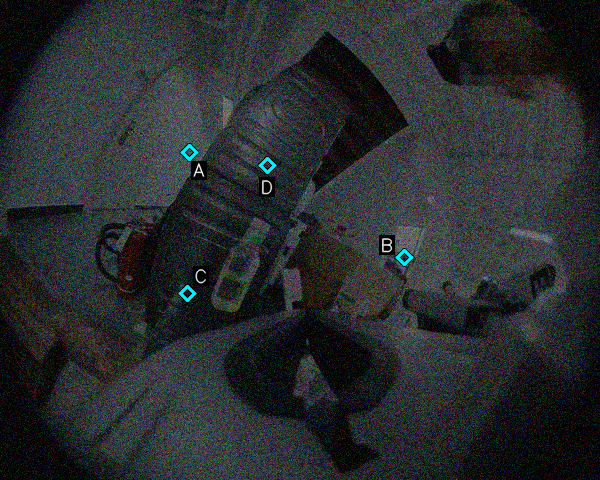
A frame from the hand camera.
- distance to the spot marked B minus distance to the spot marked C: 2.872 m
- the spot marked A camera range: 2.305 m
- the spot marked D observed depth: 0.578 m
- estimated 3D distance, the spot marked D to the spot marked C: 0.568 m
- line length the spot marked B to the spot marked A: 5.649 m
